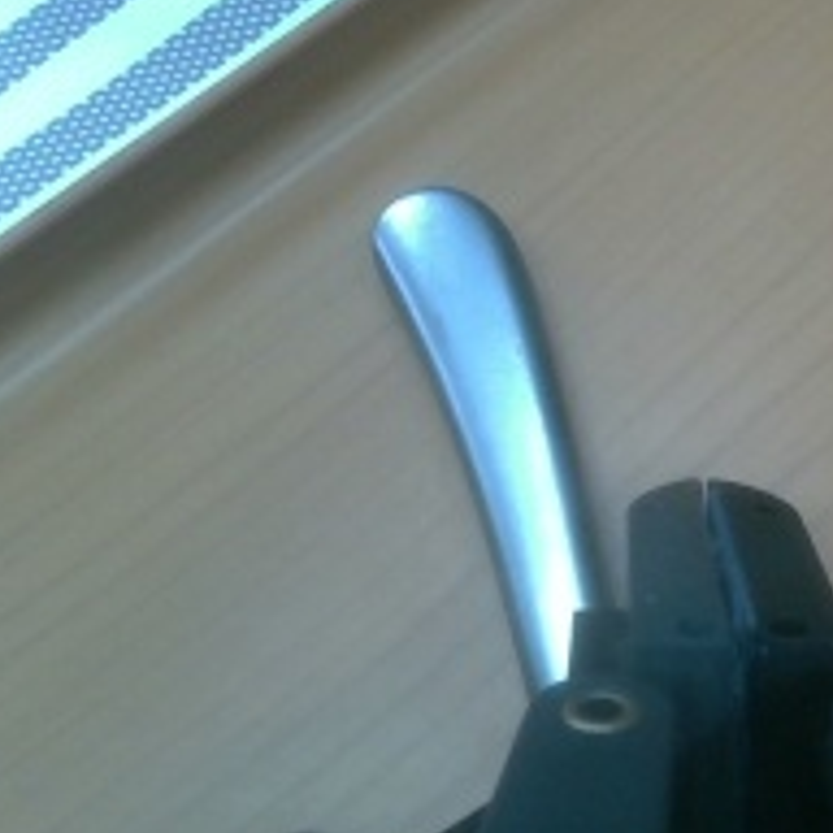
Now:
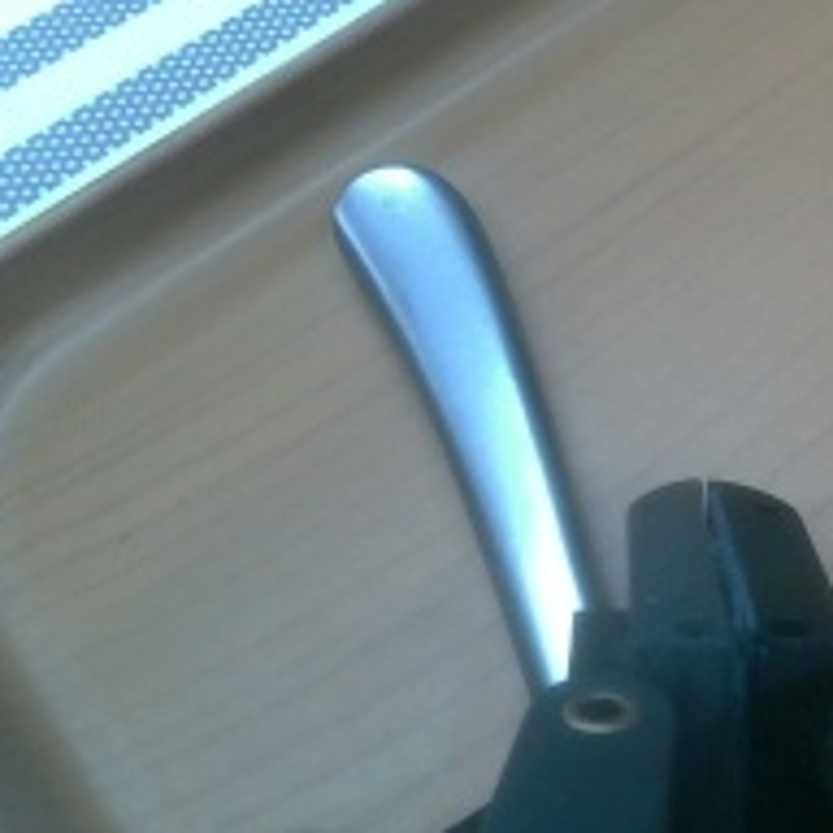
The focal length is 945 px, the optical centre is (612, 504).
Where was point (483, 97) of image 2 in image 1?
[229, 244]
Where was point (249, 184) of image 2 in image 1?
out of view
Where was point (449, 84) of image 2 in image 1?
[191, 234]
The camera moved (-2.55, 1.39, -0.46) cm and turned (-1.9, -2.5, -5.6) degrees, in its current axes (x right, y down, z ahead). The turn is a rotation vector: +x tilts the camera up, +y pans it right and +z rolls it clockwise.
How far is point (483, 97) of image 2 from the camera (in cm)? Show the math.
Match in image 1: (229, 244)
Lens distortion: small
With the camera's turn undone = (229, 244) rotated by (1.9, 2.5, 5.6) degrees = (301, 180)
Shift in x = 301 − 483 = -182 px
Pixels from centre = 301 − 612 = -311 px
Depth = (focal length × move right − pixels from centre × move ahead) / shift = (945 × (-2.55) − (-311) × (-0.46)) / (-182) = (-2409.75 − 143.06) / (-182) = -2552.81 / (-182) = 14.0 cm
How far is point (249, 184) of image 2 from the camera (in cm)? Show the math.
Match in image 1: out of view, so can't triangulate
Depth ≈ 13.3 cm
